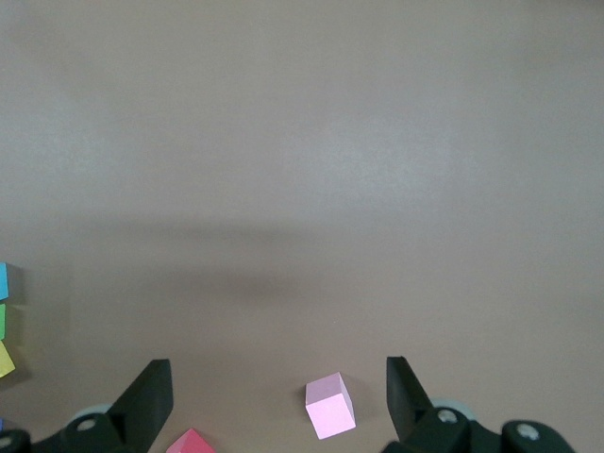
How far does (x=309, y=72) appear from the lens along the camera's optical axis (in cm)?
56.0

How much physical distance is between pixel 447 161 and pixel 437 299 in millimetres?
221

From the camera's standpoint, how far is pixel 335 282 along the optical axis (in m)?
0.590

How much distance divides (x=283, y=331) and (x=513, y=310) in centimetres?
37.7

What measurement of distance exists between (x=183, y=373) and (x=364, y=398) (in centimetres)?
30.7

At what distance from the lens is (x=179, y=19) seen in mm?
556

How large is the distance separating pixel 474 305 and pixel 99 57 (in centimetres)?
71.3

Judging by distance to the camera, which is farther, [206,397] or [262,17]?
[206,397]

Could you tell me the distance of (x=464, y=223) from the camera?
577mm

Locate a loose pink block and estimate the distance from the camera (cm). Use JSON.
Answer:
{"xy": [329, 407], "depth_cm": 54.6}

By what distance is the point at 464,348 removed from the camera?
1.960 feet

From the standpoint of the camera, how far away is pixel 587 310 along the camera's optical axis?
0.587 m

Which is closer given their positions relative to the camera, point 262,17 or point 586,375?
point 262,17

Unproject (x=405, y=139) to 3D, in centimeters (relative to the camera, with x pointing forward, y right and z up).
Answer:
(56.7, 15.7, 13.8)

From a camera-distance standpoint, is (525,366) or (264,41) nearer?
(264,41)

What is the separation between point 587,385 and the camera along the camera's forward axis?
59.9cm

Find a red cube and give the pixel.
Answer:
[191, 443]

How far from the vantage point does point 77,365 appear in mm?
614

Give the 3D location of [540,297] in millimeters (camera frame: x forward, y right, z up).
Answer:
(586, 383, -113)
